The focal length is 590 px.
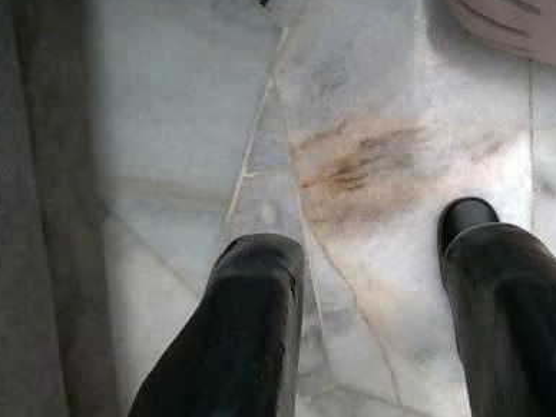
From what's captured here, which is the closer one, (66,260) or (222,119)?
(66,260)

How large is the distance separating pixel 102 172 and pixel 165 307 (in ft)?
0.570

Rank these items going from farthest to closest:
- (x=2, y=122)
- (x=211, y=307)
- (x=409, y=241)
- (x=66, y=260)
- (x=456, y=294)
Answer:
(x=409, y=241) → (x=66, y=260) → (x=2, y=122) → (x=456, y=294) → (x=211, y=307)

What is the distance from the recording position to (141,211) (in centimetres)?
69.8

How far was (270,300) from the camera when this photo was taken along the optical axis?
7.3 centimetres

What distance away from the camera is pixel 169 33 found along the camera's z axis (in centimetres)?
67.2

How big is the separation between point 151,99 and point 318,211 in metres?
0.230

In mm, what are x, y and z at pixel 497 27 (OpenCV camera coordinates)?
(187, -154, 481)

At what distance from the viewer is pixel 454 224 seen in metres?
0.602

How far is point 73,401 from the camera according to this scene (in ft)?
1.711

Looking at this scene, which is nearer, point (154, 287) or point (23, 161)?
point (23, 161)

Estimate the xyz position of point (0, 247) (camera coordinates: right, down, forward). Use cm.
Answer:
(-18.2, 2.6, 40.3)

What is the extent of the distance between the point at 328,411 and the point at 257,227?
23.0 cm

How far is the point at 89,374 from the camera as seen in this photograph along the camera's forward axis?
21.97 inches

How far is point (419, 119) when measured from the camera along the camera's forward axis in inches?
24.37

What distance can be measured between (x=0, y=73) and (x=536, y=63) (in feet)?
1.605

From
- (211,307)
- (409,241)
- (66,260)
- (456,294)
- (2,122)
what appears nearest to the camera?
(211,307)

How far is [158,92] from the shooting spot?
681mm

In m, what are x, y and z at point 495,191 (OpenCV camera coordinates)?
(0.233, -0.018, 0.606)

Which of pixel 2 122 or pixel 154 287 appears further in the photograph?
pixel 154 287

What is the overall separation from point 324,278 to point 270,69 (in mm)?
241

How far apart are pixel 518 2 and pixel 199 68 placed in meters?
0.363

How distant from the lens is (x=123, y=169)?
69.8 centimetres
